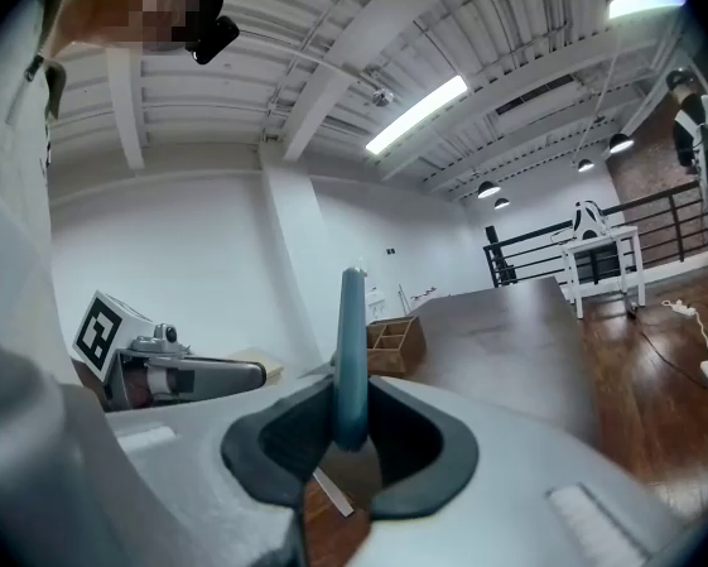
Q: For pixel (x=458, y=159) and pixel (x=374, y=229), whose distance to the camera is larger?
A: Pixel (x=458, y=159)
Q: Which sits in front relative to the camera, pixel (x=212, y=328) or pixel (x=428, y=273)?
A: Pixel (x=212, y=328)
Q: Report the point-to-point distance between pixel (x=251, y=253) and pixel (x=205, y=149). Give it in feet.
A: Approx. 4.5 feet
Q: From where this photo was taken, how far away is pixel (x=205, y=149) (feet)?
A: Approx. 5.1 feet
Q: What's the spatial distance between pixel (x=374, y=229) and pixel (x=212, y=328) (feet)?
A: Approx. 8.4 feet
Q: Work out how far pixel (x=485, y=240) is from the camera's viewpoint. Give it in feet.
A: Approx. 17.0 feet
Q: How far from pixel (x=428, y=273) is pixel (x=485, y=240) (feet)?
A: Approx. 10.5 feet
